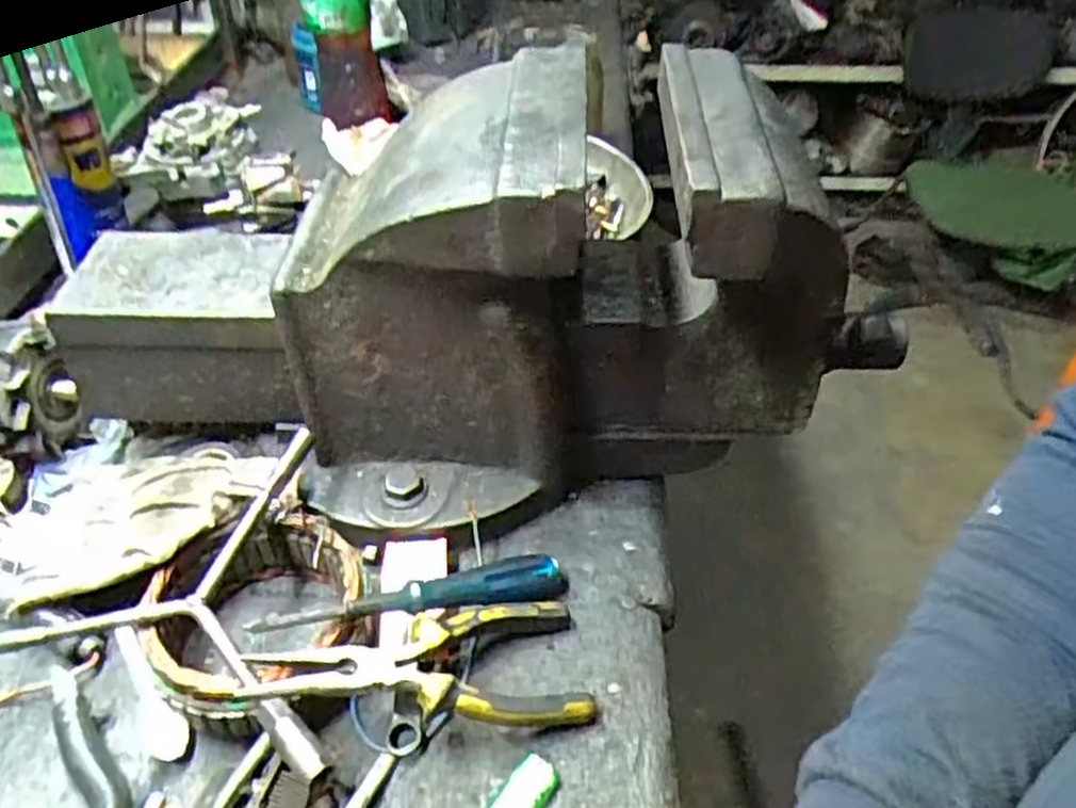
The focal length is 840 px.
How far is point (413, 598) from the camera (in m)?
0.49
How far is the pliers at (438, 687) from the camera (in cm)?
47.2
